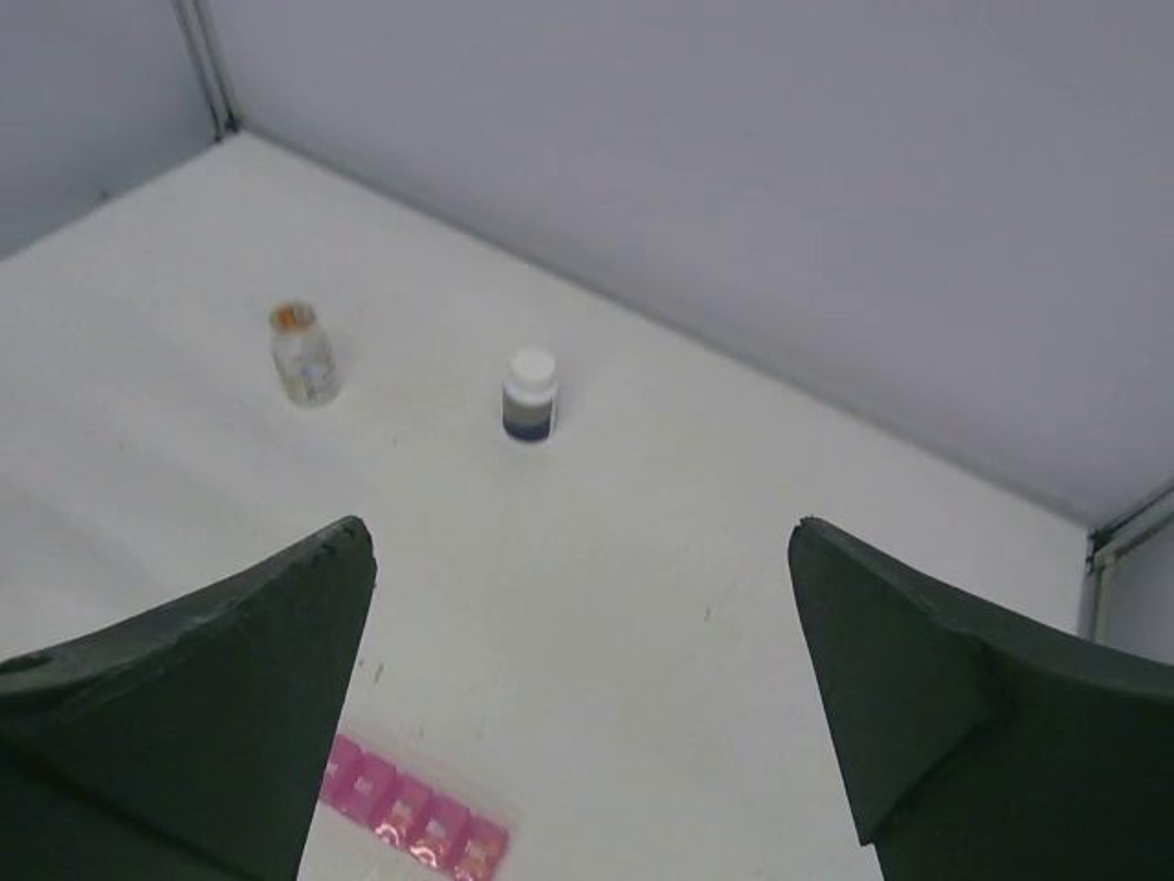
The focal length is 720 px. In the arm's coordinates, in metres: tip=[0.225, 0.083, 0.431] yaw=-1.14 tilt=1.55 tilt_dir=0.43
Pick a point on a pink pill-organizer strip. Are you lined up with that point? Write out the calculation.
Pink pill-organizer strip: at (397, 806)
Where the gripper would land, going straight down: (516, 852)
Offset right in the picture ≈ -0.079 m
Offset up in the picture ≈ 0.021 m
Picture right, in the arm's axes = (cos(yaw), sin(yaw)) = (cos(-1.14), sin(-1.14)) = (0.418, -0.909)
Picture up, in the arm's axes = (-sin(yaw), cos(yaw)) = (0.909, 0.418)
Move = offset right × picture right + offset up × picture up = -0.079 × (0.418, -0.909) + 0.021 × (0.909, 0.418) = (-0.014, 0.081) m
Goal = tip + move = (0.225, 0.083) + (-0.014, 0.081) = (0.211, 0.164) m
Distance to move = √((-0.014)² + 0.081²) = 0.082 m
Lined up (within 0.02 m)? 0.082 ≥ 0.02, so no
